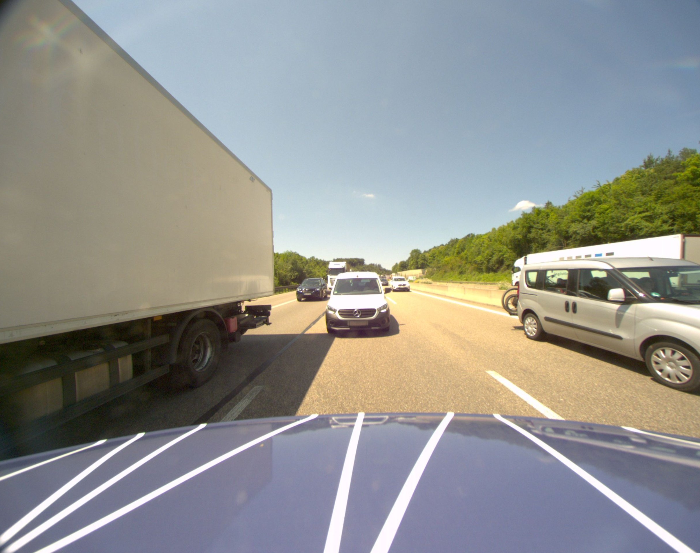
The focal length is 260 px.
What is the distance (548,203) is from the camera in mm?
62436

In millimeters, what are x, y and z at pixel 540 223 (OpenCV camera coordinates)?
(39081, -10733, 52440)

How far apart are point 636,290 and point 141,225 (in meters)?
8.18

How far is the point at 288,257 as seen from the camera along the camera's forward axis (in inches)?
2652

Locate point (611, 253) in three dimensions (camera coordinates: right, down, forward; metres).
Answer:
(18.54, -1.63, 17.84)

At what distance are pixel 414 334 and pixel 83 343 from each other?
22.4 ft

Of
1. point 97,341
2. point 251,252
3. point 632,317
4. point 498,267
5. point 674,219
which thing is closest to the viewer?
point 97,341

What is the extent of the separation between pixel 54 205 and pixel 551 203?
3237 inches

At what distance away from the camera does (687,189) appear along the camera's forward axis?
93.3 ft

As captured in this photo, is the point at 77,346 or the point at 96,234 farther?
the point at 96,234

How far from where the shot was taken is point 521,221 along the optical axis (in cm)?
5681

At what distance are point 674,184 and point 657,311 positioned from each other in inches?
1837

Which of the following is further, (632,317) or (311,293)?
(311,293)

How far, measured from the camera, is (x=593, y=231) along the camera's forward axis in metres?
38.9

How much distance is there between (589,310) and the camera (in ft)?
14.0

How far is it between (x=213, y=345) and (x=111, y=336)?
71.4 inches

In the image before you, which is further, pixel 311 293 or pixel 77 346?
pixel 311 293

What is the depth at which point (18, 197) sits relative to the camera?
6.60 ft

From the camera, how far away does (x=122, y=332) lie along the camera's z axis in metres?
2.80

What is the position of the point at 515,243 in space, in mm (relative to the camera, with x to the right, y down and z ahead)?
(37854, -7495, 58728)

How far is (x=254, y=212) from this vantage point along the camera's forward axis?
6.10m

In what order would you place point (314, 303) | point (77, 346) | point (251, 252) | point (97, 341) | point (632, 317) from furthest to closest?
point (314, 303) → point (251, 252) → point (632, 317) → point (97, 341) → point (77, 346)

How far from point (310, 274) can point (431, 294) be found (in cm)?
5743
